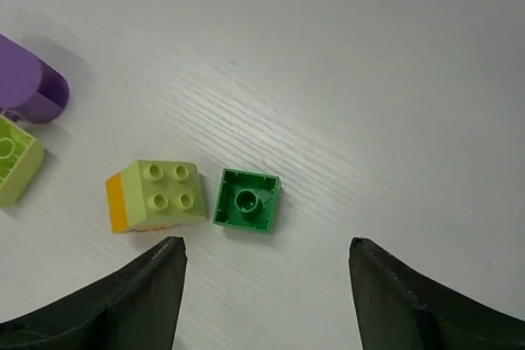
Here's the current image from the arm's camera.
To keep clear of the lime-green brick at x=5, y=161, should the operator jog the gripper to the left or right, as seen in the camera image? right
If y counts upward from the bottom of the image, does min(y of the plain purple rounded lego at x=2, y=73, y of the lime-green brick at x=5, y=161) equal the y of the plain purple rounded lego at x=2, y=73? no
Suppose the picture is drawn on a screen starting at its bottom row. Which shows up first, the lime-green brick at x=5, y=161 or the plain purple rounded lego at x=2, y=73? the lime-green brick
